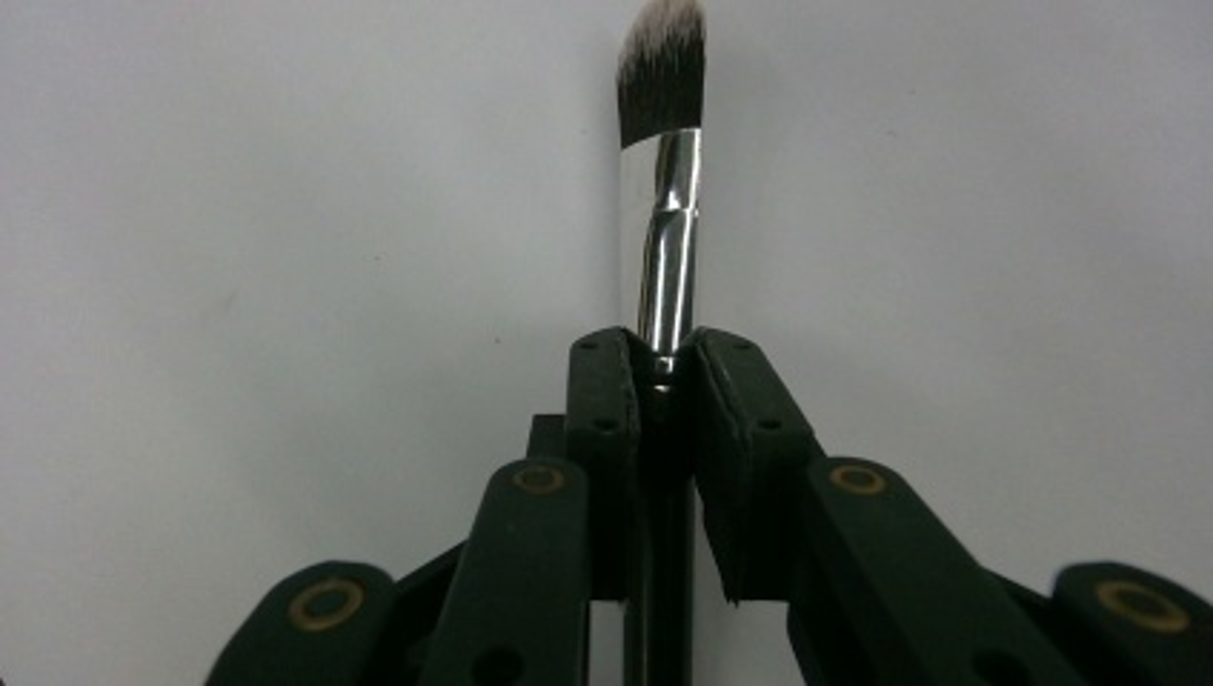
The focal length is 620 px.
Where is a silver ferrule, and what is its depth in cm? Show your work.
Position in the image: (659, 167)
Edges: (660, 135), (660, 373)
Size in the image = 373 - 135 = 238 px
Real size: about 3.2 cm
Depth = focal length * real size / size in the image = 620 * 3.2 / 238 = 8.3 cm
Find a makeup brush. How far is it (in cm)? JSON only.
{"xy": [659, 81], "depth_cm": 8.3}
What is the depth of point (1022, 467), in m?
0.116
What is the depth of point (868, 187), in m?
0.119
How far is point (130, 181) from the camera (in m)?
0.121
